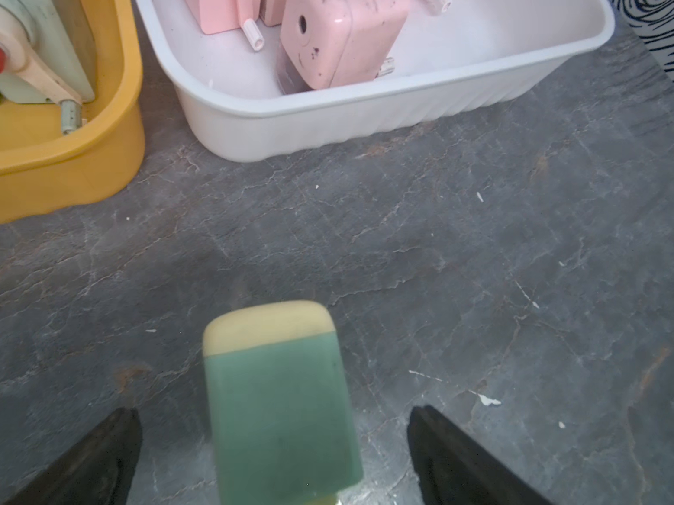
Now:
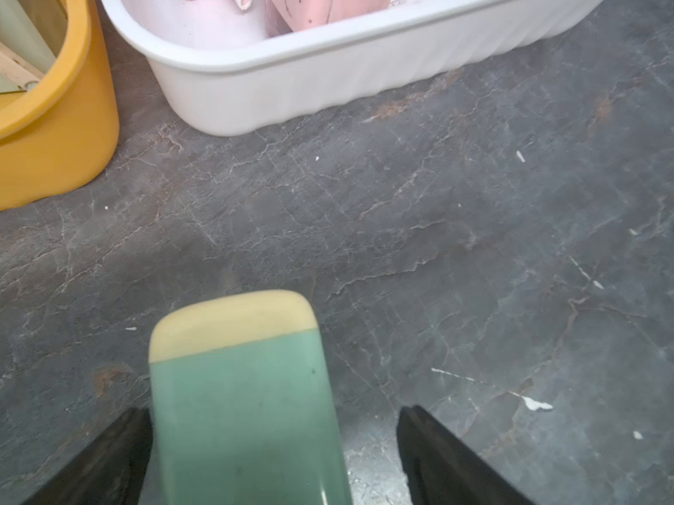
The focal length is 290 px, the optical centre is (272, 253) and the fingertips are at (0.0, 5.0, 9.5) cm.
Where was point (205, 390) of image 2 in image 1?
[253, 378]
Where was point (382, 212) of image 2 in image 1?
[371, 236]
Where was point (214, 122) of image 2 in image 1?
[233, 151]
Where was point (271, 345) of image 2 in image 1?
[305, 343]
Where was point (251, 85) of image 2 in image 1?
[271, 126]
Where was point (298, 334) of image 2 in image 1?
[323, 335]
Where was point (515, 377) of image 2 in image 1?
[473, 379]
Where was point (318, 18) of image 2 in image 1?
[326, 73]
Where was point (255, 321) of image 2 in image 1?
[290, 323]
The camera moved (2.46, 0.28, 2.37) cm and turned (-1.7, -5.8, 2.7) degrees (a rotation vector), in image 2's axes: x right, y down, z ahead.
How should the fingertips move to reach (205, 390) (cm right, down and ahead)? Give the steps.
Same point in image 1: (253, 378)
Lens distortion: small
Without the rotation = (253, 378) rotated by (1.7, 5.8, -2.7) degrees = (288, 368)
Shift in x = 288 - 205 = 83 px
Pixels from centre = 288 - 272 = 16 px
Depth = (focal length * move right - pixels from centre * move ahead) / shift = (290 * 2.46 - 16 * 2.37) / 83 = (713.4 - 37.92) / 83 = 675.48 / 83 = 8.1 cm
Right of the camera ≈ -1.9 cm
Down from the camera ≈ 3.6 cm
From the fingertips = (right, down, depth) - fingertips = (-1.9, 3.6, 8.1) - (0.0, 5.0, 9.5) = (-1.9, -1.4, -1.4) cm
Between the fingers? no
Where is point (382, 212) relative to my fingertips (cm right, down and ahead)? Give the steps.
Same point in image 1: (371, 236)
Lens distortion: small
Without the rotation = (371, 236) rotated by (1.7, 5.8, -2.7) degrees = (404, 221)
Shift in x = 404 - 382 = 22 px
Pixels from centre = 404 - 272 = 132 px
Depth = (focal length * move right - pixels from centre * move ahead) / shift = (290 * 2.46 - 132 * 2.37) / 22 = (713.4 - 312.84) / 22 = 400.56 / 22 = 18.2 cm
Right of the camera = (x - centre x) * depth / focal length = (382 - 272) * 18.2 / 290 = 6.9 cm
Down from the camera = (y - centre y) * depth / focal length = (212 - 253) * 18.2 / 290 = -2.6 cm
From the fingertips = (right, down, depth) - fingertips = (6.9, -2.6, 18.2) - (0.0, 5.0, 9.5) = (6.9, -7.6, 8.7) cm
Between the fingers? no
